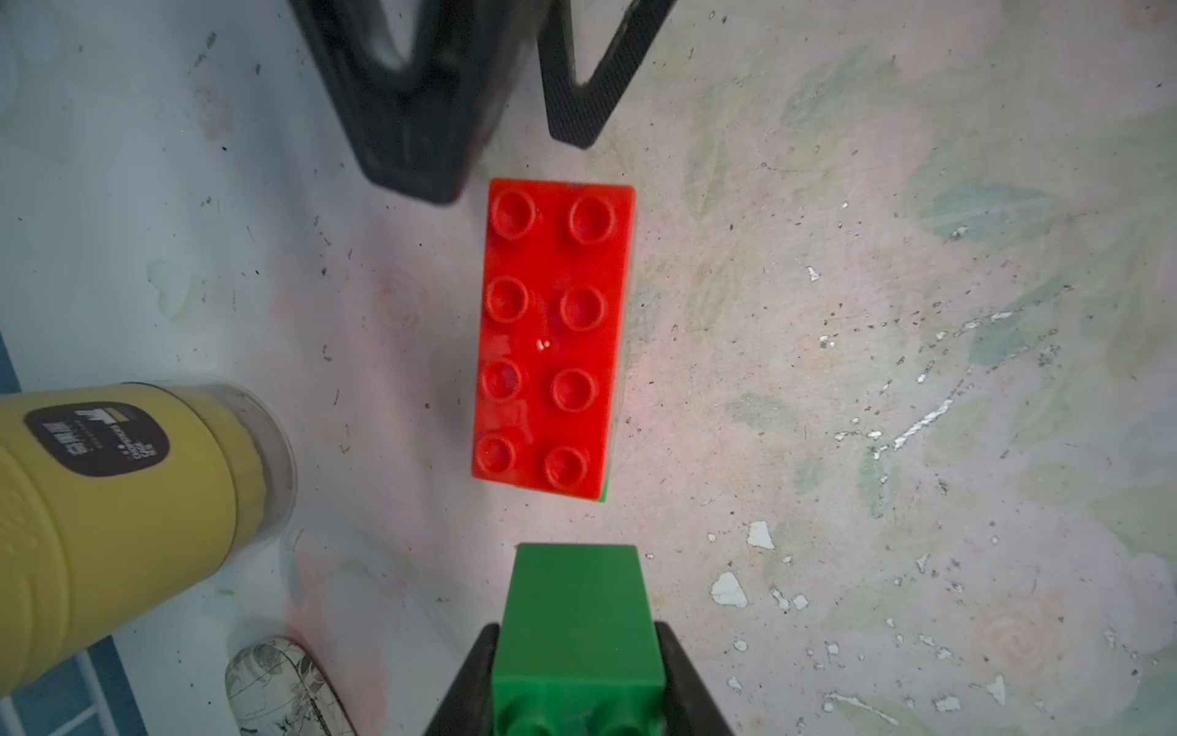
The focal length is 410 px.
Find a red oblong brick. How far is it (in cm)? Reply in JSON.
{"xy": [550, 338], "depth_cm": 8.9}
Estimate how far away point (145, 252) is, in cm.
25.6
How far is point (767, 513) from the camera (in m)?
0.221
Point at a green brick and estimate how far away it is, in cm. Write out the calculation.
Position in the image: (577, 612)
Edges: (498, 639), (658, 639)
Apparent size = 658 − 498 = 160 px
True size ≈ 3.1 cm
Depth = focal length × true size / apparent size = 410 × 3.1 / 160 = 7.9 cm
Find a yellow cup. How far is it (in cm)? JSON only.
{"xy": [115, 497], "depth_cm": 16.4}
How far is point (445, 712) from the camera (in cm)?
6.8
